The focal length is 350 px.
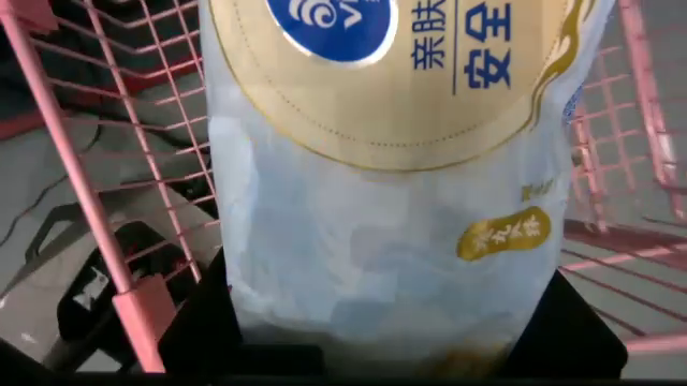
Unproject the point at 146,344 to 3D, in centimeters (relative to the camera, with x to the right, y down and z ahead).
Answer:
(-10.9, 8.3, 19.5)

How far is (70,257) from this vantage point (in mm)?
769

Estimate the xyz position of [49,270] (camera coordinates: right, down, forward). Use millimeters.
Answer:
(-661, 172, 791)

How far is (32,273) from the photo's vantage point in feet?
2.585

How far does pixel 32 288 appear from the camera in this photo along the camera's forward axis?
2.596ft

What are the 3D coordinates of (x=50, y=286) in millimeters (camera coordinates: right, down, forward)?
(-662, 209, 796)

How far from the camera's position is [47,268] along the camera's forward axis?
2.592 ft

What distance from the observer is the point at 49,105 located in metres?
0.174

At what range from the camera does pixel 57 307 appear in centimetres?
80.9

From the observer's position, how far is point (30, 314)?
2.646 ft

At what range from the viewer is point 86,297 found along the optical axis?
2.579ft

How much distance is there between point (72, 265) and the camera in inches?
30.52
